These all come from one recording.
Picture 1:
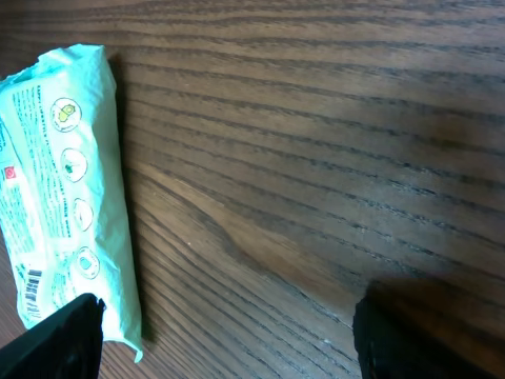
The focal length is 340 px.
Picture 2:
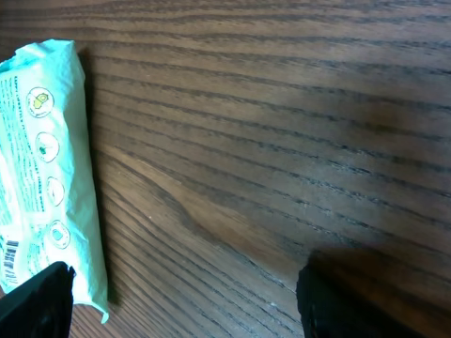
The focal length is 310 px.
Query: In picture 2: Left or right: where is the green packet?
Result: left
